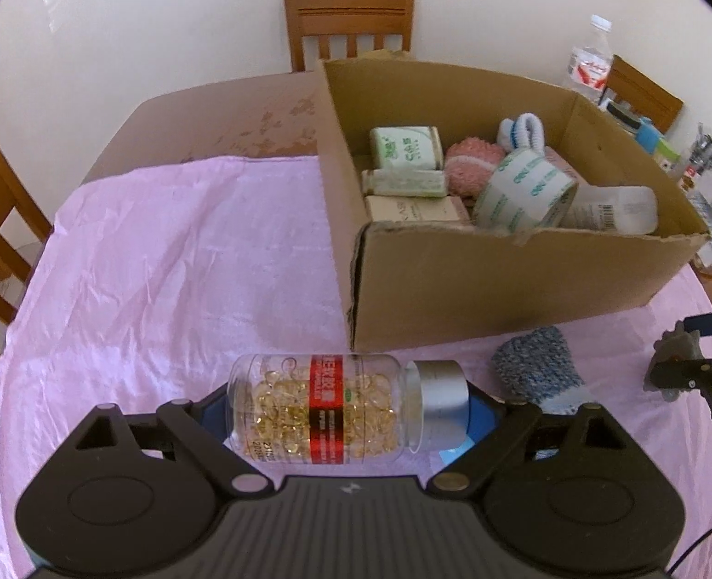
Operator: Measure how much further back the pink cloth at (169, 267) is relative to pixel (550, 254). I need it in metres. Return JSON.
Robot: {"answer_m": 0.096}
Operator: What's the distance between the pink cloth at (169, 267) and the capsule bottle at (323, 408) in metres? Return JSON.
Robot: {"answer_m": 0.188}
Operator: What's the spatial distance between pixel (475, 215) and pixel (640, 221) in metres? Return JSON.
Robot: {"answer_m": 0.152}
